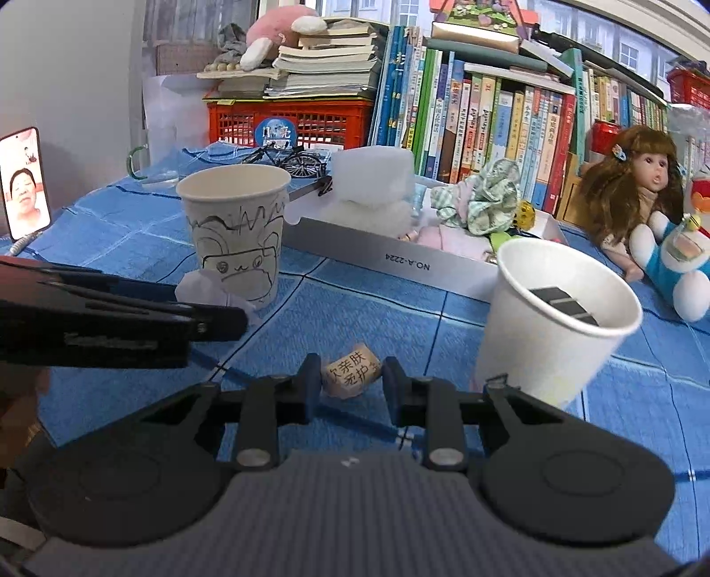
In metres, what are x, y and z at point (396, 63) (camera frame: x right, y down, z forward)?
(0.077, -0.370, 0.471)

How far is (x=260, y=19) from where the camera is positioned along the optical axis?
19.18 inches

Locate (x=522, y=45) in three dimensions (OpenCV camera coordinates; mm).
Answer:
(289, -399, 396)

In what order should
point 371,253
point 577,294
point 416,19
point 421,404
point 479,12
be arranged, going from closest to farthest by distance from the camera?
1. point 421,404
2. point 577,294
3. point 371,253
4. point 479,12
5. point 416,19

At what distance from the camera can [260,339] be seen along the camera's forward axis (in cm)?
19.9

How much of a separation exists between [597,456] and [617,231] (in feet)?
1.522

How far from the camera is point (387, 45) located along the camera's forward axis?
0.460 metres

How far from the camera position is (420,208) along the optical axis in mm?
318

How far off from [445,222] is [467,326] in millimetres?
119

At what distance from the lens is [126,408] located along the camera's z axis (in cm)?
14.1

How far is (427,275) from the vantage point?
0.257 m

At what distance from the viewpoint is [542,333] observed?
105 mm

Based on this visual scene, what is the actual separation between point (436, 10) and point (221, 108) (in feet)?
1.650

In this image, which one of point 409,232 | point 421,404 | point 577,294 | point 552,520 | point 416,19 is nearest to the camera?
point 552,520

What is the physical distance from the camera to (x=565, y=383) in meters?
0.110

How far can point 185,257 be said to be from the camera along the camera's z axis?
271 mm

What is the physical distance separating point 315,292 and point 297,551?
0.701 feet

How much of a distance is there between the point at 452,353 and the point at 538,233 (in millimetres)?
283

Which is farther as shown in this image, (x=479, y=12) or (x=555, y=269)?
(x=479, y=12)

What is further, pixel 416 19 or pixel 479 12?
pixel 416 19

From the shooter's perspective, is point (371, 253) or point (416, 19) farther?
point (416, 19)

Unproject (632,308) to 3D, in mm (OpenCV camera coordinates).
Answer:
(122, 12, 104)

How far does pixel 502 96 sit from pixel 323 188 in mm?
369
